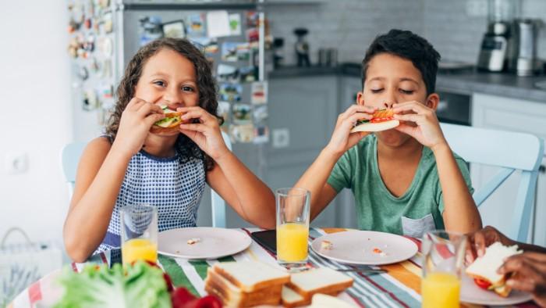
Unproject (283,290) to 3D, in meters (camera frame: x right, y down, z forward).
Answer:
(0.02, 0.23, 1.18)

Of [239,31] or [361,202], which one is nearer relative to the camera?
[361,202]

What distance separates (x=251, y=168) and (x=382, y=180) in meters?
1.24

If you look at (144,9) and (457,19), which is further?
(457,19)

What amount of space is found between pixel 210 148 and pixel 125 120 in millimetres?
231

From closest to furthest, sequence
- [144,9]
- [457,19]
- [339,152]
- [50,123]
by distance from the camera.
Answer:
[339,152] → [144,9] → [50,123] → [457,19]

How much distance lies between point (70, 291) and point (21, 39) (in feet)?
8.13

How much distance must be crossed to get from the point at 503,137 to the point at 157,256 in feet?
3.50

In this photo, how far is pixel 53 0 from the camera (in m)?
3.19

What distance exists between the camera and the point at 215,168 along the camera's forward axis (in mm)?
1902

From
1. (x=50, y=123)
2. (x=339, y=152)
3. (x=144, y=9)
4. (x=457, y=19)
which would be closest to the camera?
(x=339, y=152)

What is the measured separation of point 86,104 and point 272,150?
103 cm

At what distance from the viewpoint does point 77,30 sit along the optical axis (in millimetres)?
3115

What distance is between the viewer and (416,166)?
1861mm

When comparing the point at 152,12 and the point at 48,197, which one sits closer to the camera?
the point at 152,12

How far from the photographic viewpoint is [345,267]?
54.0 inches

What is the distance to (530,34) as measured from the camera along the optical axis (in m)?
3.37

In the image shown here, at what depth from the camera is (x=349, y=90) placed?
3699 millimetres

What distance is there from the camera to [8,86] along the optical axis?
10.3ft

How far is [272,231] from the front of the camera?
1.59 meters

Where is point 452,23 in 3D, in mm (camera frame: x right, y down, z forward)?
(1017, -735, 3992)

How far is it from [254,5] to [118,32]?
23.3 inches

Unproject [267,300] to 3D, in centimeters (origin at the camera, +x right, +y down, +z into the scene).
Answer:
(-1, 24, 115)
